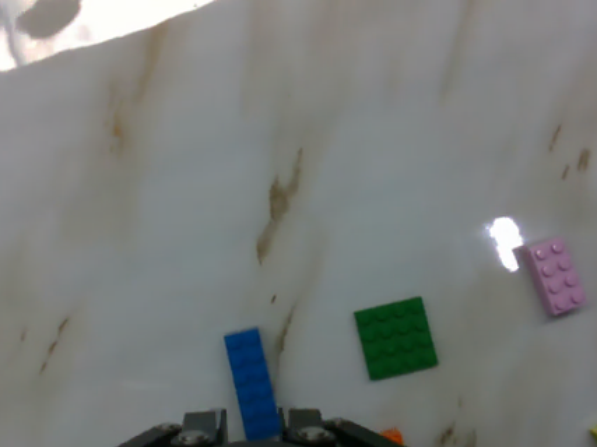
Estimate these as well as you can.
[request] How wide is the green brick located at column 392, row 326, for grasping purposes?
[reply] 0.032 m
[request] From the image, estimate how long the pink brick located at column 544, row 256 really is.
[reply] 0.033 m
[request] I'm about to grab the pink brick located at column 544, row 256. How wide is it?
[reply] 0.019 m
[request] What distance is the small blue brick located at column 252, row 382 from the camera at?
[reply] 0.283 m
[request] Please report the distance between the lens and the green brick located at column 392, row 326.
[reply] 0.291 m
